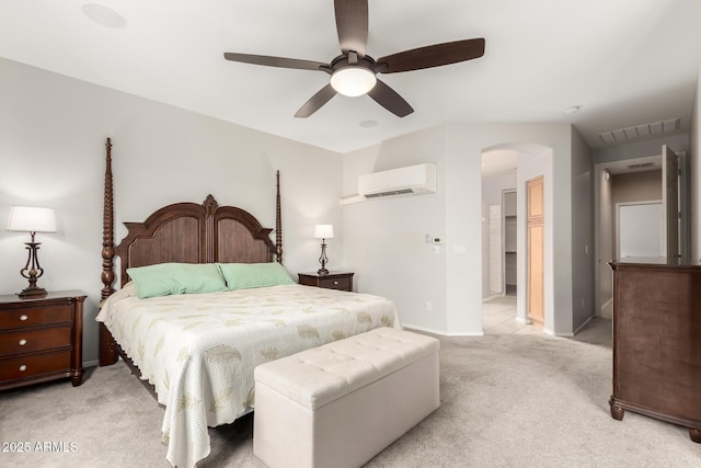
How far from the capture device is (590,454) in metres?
1.82

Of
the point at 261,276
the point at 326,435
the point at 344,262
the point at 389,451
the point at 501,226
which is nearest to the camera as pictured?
the point at 326,435

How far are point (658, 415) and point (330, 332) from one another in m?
2.09

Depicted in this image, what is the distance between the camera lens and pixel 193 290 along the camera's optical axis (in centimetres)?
322

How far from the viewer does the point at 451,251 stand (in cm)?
419

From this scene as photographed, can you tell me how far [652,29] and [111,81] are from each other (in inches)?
173

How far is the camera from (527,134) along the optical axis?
4.15 metres

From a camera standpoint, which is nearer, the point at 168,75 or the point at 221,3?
the point at 221,3

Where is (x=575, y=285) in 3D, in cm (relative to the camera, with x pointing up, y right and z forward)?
(-65, 283, 427)

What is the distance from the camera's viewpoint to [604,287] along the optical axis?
5566mm

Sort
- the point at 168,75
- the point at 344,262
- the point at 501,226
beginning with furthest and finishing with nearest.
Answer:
the point at 501,226 → the point at 344,262 → the point at 168,75

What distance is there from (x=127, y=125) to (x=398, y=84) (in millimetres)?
2712

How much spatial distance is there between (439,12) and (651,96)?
2.80 metres

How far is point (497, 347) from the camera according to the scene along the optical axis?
364 cm

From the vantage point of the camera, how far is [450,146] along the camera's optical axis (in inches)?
165

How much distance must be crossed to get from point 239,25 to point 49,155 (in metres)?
2.14

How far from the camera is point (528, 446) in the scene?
1886mm

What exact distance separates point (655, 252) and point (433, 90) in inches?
285

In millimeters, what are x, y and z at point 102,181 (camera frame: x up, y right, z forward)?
(506, -2388, 3266)

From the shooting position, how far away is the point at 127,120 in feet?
11.2

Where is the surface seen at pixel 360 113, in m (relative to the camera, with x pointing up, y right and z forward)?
(1.38, 0.12, 3.87)

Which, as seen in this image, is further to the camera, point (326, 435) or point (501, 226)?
point (501, 226)

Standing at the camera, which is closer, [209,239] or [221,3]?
[221,3]
